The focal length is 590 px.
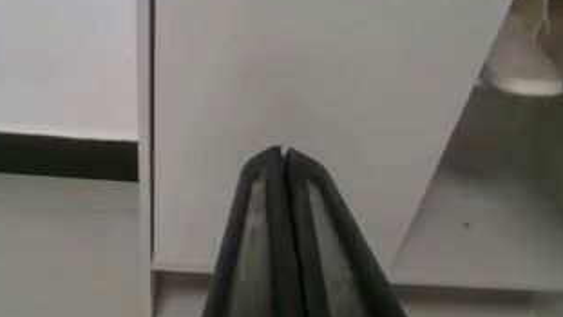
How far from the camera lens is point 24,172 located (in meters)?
0.870

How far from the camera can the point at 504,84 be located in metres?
0.543

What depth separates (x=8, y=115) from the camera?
2.672 ft

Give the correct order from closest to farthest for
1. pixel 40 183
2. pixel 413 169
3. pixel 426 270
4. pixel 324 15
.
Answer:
pixel 324 15, pixel 413 169, pixel 426 270, pixel 40 183

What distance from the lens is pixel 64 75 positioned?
2.555ft

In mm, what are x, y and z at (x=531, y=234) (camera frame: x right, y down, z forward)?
(306, 95, 748)

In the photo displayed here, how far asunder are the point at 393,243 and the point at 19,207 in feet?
1.775

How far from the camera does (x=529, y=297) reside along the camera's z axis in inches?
32.74

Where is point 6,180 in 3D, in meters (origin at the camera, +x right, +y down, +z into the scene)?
(-0.418, 0.032, 0.863)

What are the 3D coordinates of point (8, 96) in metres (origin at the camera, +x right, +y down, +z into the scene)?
(-0.380, -0.086, 0.795)

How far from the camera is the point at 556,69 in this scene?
580 millimetres

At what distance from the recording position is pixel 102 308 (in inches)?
29.03

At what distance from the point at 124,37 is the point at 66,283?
1.086 feet

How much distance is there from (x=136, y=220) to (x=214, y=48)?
1.555ft

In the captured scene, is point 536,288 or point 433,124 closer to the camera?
point 433,124

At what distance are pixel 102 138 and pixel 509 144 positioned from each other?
23.09 inches

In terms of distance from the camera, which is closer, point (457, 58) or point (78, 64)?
point (457, 58)

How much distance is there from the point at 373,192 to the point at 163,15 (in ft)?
0.858

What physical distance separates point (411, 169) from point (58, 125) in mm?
526

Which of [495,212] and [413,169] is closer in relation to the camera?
[413,169]

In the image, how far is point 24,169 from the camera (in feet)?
2.847

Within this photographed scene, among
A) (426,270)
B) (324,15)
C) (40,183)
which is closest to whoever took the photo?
(324,15)

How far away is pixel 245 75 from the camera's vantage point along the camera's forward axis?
45.8 cm
